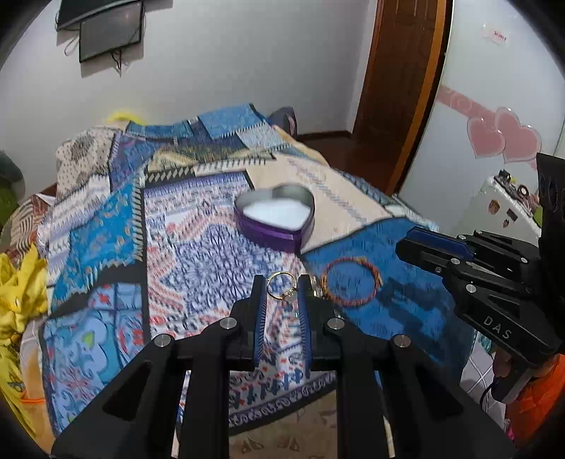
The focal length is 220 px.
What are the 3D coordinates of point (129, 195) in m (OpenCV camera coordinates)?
(-0.225, -0.047, 0.257)

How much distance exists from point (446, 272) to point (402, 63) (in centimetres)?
198.7

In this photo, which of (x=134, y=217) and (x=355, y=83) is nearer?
(x=134, y=217)

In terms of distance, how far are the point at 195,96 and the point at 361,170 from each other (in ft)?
4.569

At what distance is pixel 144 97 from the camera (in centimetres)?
95.0

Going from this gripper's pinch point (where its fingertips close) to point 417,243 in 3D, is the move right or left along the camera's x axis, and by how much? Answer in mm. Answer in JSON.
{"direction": "right", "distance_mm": 97}

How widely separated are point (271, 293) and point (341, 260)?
0.276 ft

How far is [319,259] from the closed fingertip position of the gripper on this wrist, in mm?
109

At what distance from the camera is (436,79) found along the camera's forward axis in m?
0.692

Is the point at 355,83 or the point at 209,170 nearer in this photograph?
the point at 209,170

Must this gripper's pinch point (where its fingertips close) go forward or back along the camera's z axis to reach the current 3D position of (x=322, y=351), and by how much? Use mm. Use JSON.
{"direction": "back", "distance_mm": 63}

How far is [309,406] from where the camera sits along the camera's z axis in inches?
4.62

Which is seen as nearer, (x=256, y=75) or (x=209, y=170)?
(x=209, y=170)

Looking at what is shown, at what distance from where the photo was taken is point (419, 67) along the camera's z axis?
109.8 cm

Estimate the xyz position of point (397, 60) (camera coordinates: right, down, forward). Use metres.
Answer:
(0.965, -1.416, 1.230)

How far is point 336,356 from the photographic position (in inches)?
2.56

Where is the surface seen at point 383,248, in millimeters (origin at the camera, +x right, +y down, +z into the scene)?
(119, 24, 238)

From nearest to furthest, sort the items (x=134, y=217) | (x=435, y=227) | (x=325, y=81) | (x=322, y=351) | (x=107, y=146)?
1. (x=322, y=351)
2. (x=134, y=217)
3. (x=435, y=227)
4. (x=107, y=146)
5. (x=325, y=81)

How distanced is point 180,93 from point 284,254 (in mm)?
1374

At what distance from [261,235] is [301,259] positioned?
0.168 feet

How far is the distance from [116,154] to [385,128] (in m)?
1.974

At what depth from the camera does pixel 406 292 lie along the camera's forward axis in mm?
198

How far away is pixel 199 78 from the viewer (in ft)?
3.497

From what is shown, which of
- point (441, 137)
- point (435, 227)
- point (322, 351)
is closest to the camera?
point (322, 351)

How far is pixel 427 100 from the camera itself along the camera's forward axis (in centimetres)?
77.9

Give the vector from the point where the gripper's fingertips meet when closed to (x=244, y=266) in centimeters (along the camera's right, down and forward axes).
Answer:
(-4.1, 0.6, 9.5)

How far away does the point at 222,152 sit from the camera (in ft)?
1.228
